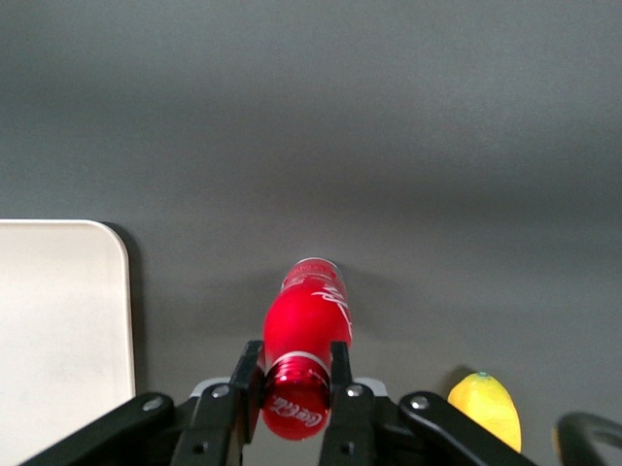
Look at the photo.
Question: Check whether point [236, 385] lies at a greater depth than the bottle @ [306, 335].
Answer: No.

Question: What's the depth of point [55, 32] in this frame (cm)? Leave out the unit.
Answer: 29.4

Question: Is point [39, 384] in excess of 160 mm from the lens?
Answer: Yes.

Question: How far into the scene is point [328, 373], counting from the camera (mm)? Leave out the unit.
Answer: 144

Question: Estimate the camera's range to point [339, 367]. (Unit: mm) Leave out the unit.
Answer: 125

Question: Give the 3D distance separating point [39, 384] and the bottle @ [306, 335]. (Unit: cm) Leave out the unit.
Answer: 29.1

